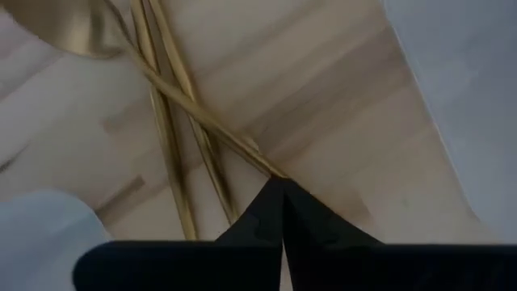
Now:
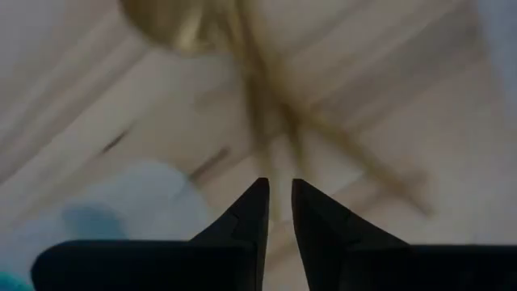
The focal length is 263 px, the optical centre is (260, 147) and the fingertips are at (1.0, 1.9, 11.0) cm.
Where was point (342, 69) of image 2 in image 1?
[268, 89]
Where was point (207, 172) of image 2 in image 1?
[118, 205]
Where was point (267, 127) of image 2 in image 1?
[185, 156]
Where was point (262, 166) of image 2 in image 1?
[180, 200]
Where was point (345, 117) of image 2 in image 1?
[273, 144]
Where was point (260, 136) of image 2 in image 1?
[177, 165]
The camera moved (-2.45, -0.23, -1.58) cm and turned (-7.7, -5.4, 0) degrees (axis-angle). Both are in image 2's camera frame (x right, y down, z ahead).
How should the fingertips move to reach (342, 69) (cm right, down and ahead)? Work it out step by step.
Match in image 1: (268, 89)
Lens distortion: small
Corrected for the turn = (268, 89) rotated by (7.7, 5.4, 0) degrees = (294, 50)
Shift in x = 294 - 342 = -48 px
Pixels from centre = 294 - 260 = 34 px
Depth = (focal length * move right - pixels from centre * move ahead) / shift = (263 * (-2.45) - 34 * (-1.58)) / (-48) = (-644.35 - (-53.72)) / (-48) = -590.63 / (-48) = 12.3 cm
Right of the camera = (x - centre x) * depth / focal length = (342 - 260) * 12.3 / 263 = 3.8 cm
Down from the camera = (y - centre y) * depth / focal length = (69 - 147) * 12.3 / 263 = -3.6 cm
From the fingertips = (right, down, depth) - fingertips = (3.8, -3.6, 12.3) - (1.0, 1.9, 11.0) = (2.8, -5.5, 1.3) cm
Would the fingertips close on that exact spot? no
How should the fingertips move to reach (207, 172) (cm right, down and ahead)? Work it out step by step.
Match in image 1: (118, 205)
Lens distortion: small
Corrected for the turn = (118, 205) rotated by (7.7, 5.4, 0) degrees = (151, 167)
Shift in x = 151 - 207 = -56 px
Pixels from centre = 151 - 260 = -109 px
Depth = (focal length * move right - pixels from centre * move ahead) / shift = (263 * (-2.45) - (-109) * (-1.58)) / (-56) = (-644.35 - 172.22) / (-56) = -816.57 / (-56) = 14.6 cm
Right of the camera = (x - centre x) * depth / focal length = (207 - 260) * 14.6 / 263 = -2.9 cm
Down from the camera = (y - centre y) * depth / focal length = (172 - 147) * 14.6 / 263 = 1.4 cm
From the fingertips = (right, down, depth) - fingertips = (-2.9, 1.4, 14.6) - (1.0, 1.9, 11.0) = (-3.9, -0.5, 3.6) cm
Would the fingertips close on that exact spot? no
